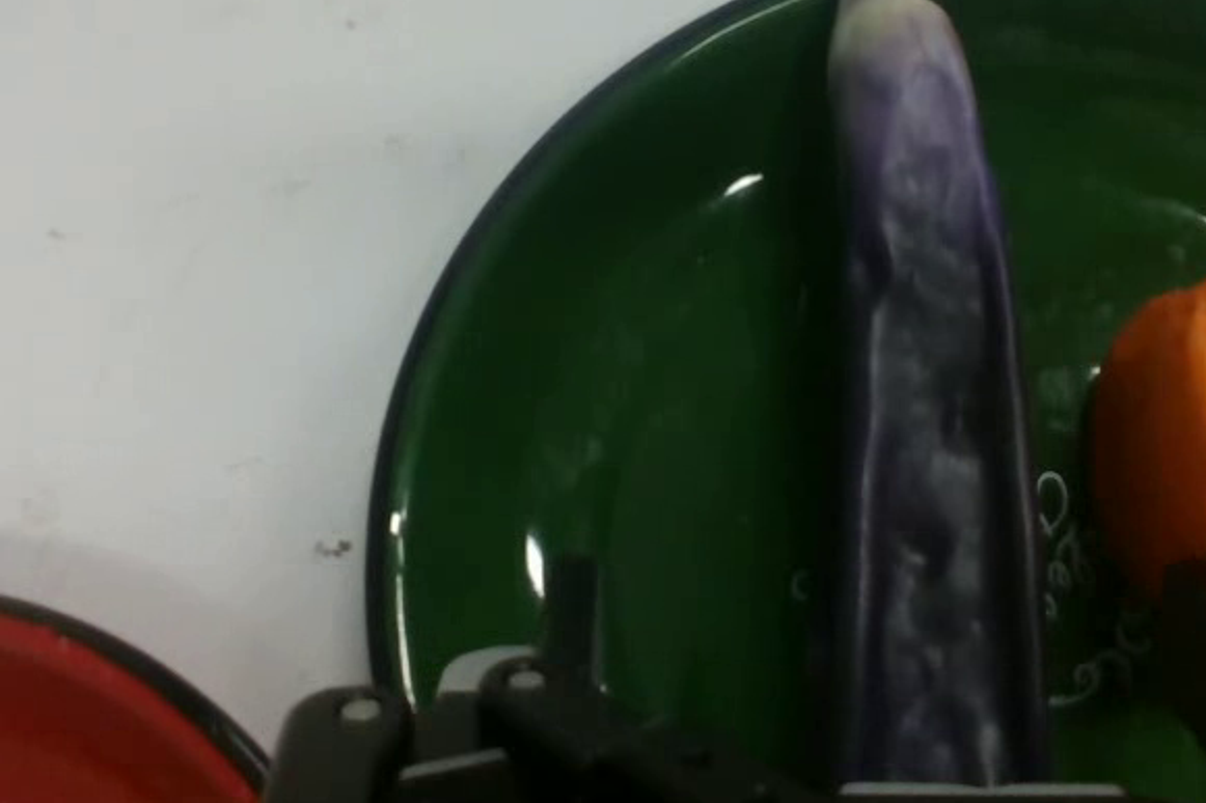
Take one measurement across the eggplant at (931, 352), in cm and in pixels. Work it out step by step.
Physical size: about 2.8 cm
Edge pixels: (846, 355), (1018, 349)
Apparent size = sqrt((1018 - 846)^2 + (355 - 349)^2) = 172 px
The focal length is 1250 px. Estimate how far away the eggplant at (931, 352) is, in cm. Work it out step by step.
Distance = focal length * physical size / apparent size = 1250 * 2.8 / 172 = 20.3 cm
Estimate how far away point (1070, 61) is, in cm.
25.3
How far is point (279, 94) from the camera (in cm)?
29.8
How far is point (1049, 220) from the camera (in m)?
0.252
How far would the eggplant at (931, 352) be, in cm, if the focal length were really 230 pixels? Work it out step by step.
Distance = focal length * physical size / apparent size = 230 * 2.8 / 172 = 3.7 cm
